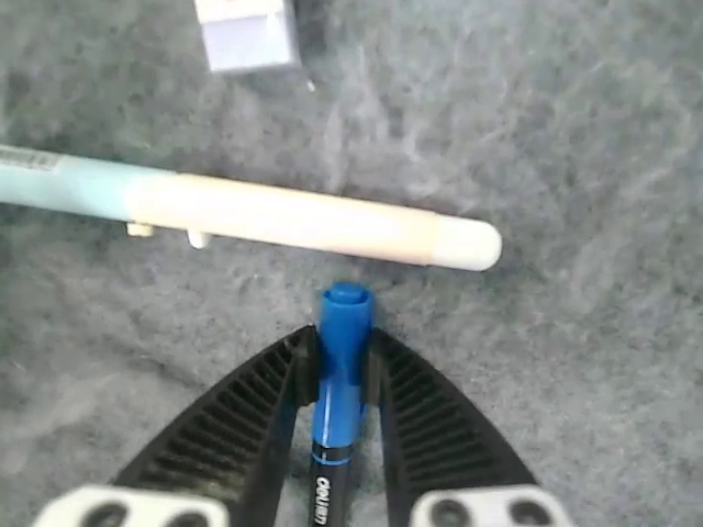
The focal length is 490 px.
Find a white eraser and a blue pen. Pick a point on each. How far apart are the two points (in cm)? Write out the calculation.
White eraser: at (246, 27), depth: about 9.8 cm
Blue pen: at (342, 329), depth: about 11.8 cm
Gap in the image plane: about 6.5 cm
Depth gap = 11.8 - 9.8 = 2.0 cm
Total distance = sqrt(gap in the image plane^2 + depth gap^2) = sqrt(6.5^2 + 2.0^2) = 6.8 cm
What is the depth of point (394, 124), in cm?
11.0
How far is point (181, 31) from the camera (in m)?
0.105
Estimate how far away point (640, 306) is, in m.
0.123
